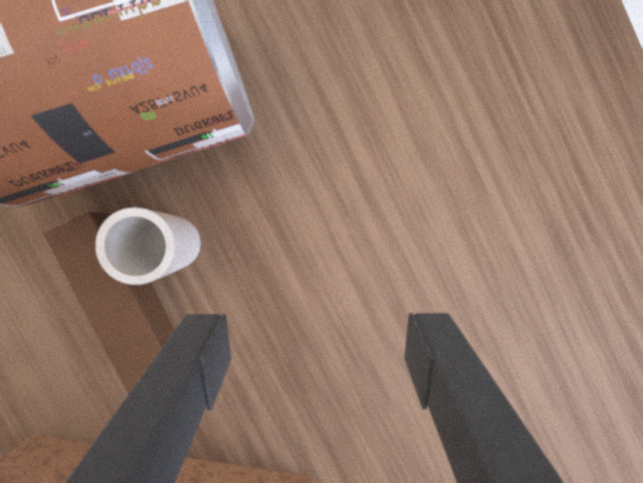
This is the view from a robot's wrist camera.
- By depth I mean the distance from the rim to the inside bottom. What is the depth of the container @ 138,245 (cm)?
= 3
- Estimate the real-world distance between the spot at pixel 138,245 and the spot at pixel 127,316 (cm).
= 3
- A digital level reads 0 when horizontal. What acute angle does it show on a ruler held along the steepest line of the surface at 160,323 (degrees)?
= 90
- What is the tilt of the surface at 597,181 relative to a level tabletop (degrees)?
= 0
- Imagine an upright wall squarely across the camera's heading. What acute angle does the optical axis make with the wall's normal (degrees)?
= 86
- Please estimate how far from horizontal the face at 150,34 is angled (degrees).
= 23
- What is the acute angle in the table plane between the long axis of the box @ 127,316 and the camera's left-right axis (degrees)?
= 64
